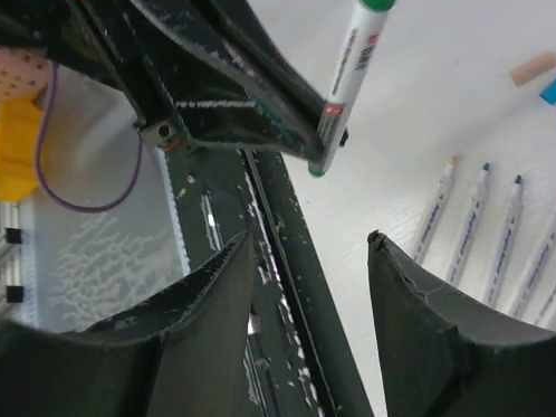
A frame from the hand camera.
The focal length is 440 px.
Query: How far away from the fingertips is the white pen at (431, 218)?
Result: Roughly 8.5 inches.
